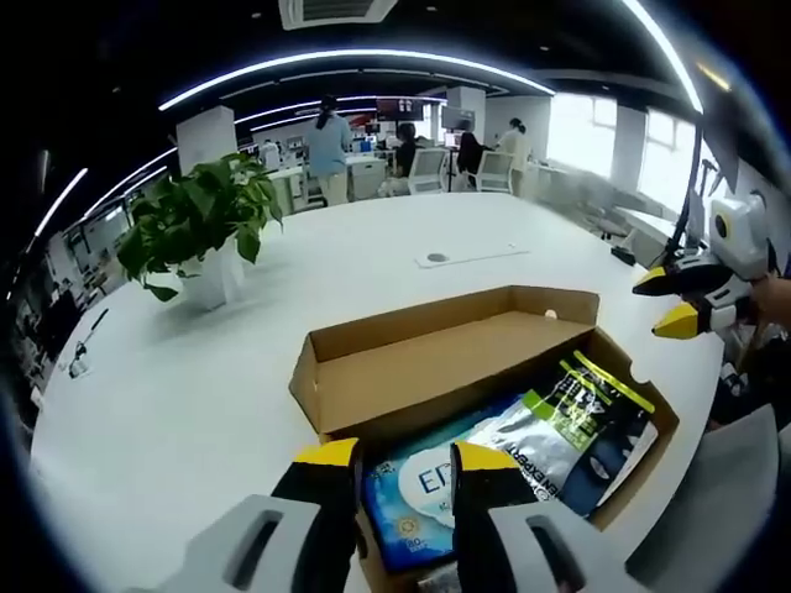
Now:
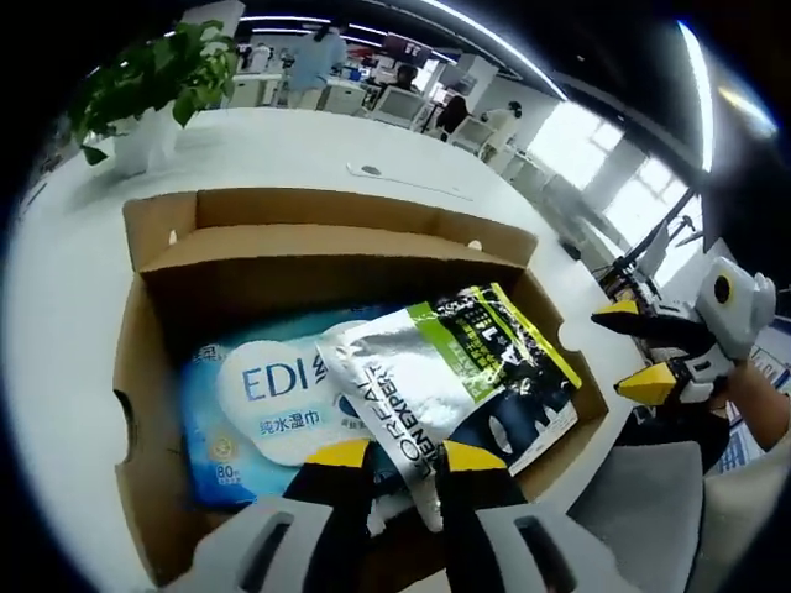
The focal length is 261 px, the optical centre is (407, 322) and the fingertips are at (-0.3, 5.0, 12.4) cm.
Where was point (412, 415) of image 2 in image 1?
[540, 472]
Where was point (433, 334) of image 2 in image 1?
[542, 412]
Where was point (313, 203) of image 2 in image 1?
[409, 320]
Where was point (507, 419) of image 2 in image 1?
[602, 455]
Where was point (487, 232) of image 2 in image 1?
[558, 300]
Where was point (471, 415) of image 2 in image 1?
[578, 461]
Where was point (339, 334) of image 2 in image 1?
[480, 431]
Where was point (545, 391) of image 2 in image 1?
[627, 424]
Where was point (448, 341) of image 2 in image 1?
[553, 414]
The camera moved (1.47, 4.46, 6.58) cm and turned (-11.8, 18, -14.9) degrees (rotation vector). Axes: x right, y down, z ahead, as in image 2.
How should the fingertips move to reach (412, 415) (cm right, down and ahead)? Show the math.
Same point in image 1: (540, 472)
Lens distortion: too large to triangulate
Estimated depth ≈ 12.6 cm
Right of the camera ≈ 0.2 cm
Down from the camera ≈ 4.7 cm
From the fingertips = (right, down, depth) − fingertips = (0.2, 4.7, 12.6) − (-0.3, 5.0, 12.4) = (0.5, -0.3, 0.2) cm
Between the fingers? yes
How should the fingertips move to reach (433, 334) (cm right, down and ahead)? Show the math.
Same point in image 1: (542, 412)
Lens distortion: too large to triangulate
Estimated depth ≈ 16.3 cm
Right of the camera = (x − centre x) × depth ÷ focal length = (433 − 407) × 16.3 ÷ 261 = 1.6 cm
Down from the camera = (y − centre y) × depth ÷ focal length = (334 − 322) × 16.3 ÷ 261 = 0.7 cm
From the fingertips = (right, down, depth) − fingertips = (1.6, 0.7, 16.3) − (-0.3, 5.0, 12.4) = (1.9, -4.3, 3.9) cm
Between the fingers? no
